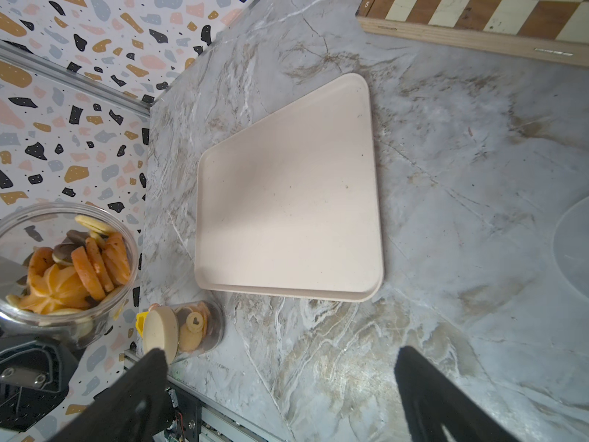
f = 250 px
Prompt: Please find the distance between the tray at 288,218 and the gripper's fingertips.
Response: 27.8 cm

Prompt: Check which is nearer my gripper tips — the beige lid at 160,330 or the wooden chessboard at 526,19.
Response: the wooden chessboard

